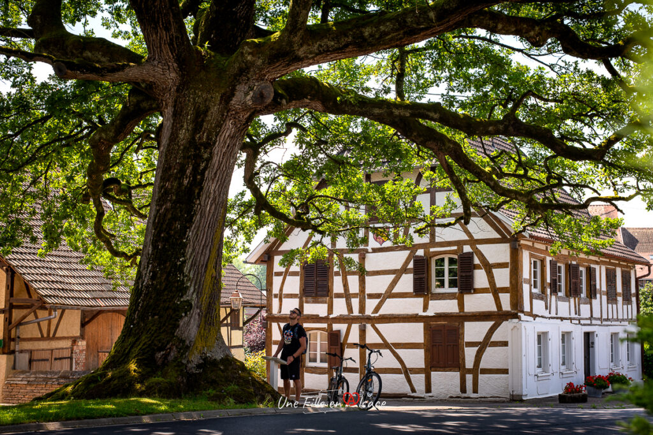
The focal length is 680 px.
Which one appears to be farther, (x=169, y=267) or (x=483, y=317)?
(x=483, y=317)

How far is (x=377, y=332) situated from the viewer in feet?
76.8

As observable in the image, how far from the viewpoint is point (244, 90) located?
30.1 ft

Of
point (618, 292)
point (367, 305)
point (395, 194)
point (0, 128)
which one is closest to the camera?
point (0, 128)

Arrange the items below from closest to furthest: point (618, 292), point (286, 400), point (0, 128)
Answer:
point (286, 400)
point (0, 128)
point (618, 292)

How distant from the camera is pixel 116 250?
16.8 m

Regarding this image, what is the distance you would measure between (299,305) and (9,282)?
1033 cm

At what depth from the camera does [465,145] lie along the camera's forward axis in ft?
50.8

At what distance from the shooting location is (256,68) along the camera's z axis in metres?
9.02

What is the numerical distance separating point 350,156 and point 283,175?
67.9 inches

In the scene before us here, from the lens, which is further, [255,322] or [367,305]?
[255,322]

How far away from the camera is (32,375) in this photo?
1819 centimetres

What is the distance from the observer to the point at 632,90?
33.3ft

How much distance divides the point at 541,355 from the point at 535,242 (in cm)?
371

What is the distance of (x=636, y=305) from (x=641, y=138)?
22.1 m

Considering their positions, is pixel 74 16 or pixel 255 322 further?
pixel 255 322

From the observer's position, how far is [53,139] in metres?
13.4

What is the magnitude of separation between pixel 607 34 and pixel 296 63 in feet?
15.2

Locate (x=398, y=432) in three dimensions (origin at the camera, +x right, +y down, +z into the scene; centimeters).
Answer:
(77, 229, 724)

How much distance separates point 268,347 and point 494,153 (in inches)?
596

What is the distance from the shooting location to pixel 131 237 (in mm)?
18391

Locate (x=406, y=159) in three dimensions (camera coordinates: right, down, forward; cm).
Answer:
(163, -118, 1380)

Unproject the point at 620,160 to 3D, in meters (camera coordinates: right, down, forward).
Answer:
(4.92, -0.95, 11.38)
